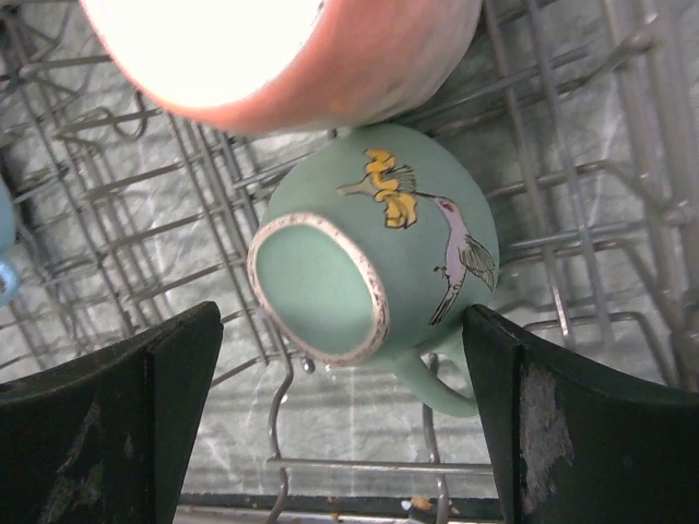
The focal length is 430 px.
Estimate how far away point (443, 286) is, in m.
0.124
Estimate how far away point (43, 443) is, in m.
0.061
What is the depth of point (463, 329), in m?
0.146
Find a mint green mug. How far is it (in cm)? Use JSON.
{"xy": [372, 252], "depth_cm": 11.2}
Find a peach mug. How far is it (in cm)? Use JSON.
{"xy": [296, 49], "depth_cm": 8.2}
